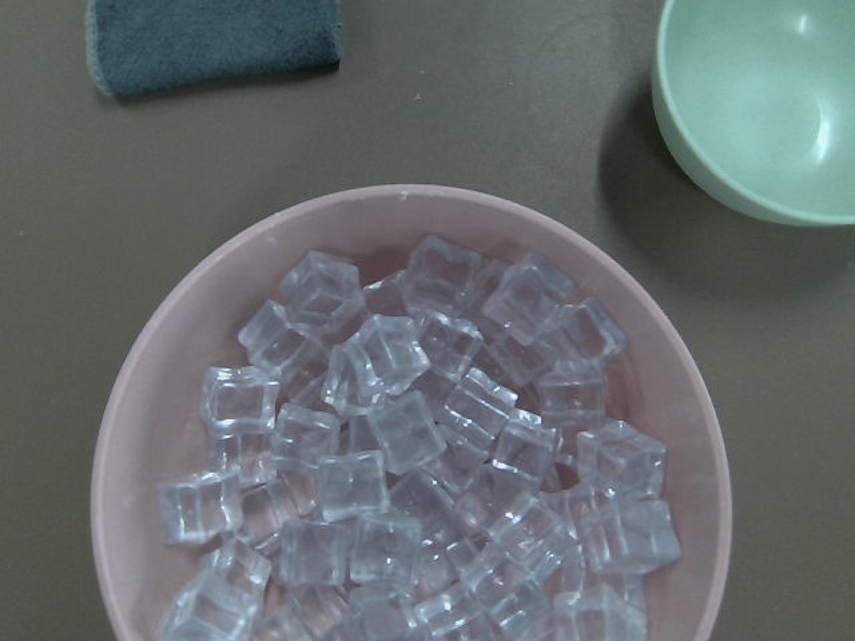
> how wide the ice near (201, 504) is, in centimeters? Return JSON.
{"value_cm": 2.7}
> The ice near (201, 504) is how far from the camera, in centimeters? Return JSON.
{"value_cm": 22.7}
